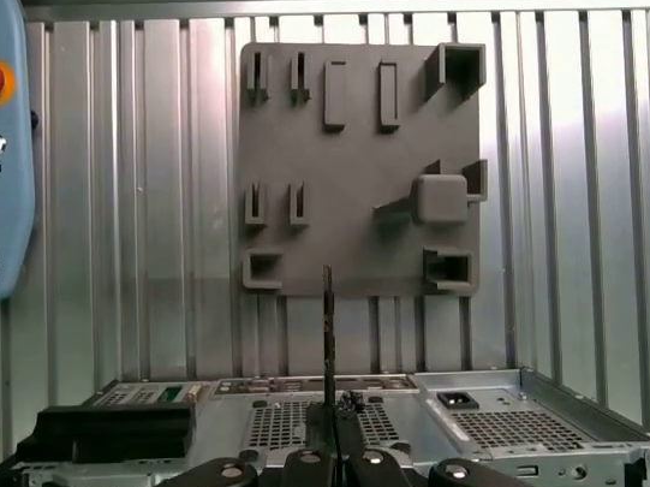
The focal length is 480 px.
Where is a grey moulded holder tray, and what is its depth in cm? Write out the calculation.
Position in the image: (363, 172)
Opposite edges: (362, 46), (362, 295)
Span in pixels = 295 - 46 = 249 px
Actual span: about 21.4 cm
Depth = focal length * actual span / span in pixels = 480 * 21.4 / 249 = 41.3 cm
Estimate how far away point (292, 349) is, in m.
0.410
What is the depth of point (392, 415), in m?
0.308
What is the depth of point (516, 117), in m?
0.421
